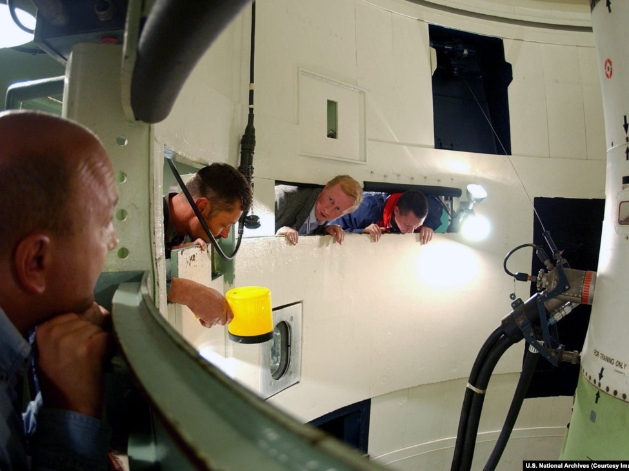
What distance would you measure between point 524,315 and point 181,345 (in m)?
1.72

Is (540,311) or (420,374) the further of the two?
(420,374)

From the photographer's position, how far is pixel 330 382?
1.99 m

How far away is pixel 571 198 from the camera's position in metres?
2.64

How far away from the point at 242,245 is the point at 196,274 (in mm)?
386

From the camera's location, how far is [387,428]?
2290mm

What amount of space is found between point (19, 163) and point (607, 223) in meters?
1.71

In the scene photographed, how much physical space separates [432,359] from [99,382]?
237cm

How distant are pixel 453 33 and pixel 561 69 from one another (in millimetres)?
873

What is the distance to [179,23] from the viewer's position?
27 cm

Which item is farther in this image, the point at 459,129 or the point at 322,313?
the point at 459,129

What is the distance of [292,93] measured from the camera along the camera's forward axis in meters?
1.76

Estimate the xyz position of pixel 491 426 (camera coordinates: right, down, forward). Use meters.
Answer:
(1.35, 1.46, 2.59)

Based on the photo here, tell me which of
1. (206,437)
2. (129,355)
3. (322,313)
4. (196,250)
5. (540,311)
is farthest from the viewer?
(322,313)

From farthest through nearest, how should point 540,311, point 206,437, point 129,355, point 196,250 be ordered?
point 540,311
point 196,250
point 129,355
point 206,437

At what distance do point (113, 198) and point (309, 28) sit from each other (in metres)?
1.75

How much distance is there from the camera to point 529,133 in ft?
8.34

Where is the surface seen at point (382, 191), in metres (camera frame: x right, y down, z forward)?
(0.44, -0.29, 2.22)

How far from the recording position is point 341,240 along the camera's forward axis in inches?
76.3

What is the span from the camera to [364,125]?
2.10 meters

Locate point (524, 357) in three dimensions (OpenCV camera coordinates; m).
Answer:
(1.59, 0.93, 2.58)

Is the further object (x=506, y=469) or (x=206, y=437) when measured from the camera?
(x=506, y=469)

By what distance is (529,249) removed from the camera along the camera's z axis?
2.54 m
